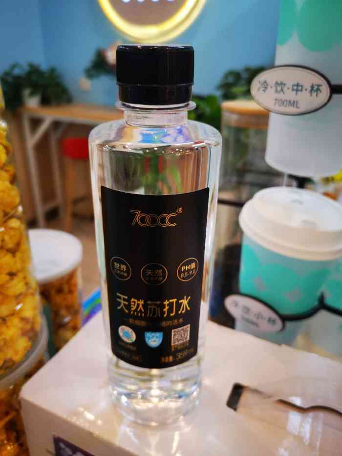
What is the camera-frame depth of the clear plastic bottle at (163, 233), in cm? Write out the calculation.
Opposite edges: (153, 45), (153, 424)
True span across the view ≈ 19.2 cm
Span in pixels = 424 - 45 = 379 px
Focal length ≈ 360 px
Distance = focal length · true span / span in pixels = 360 · 19.2 / 379 = 18.2 cm
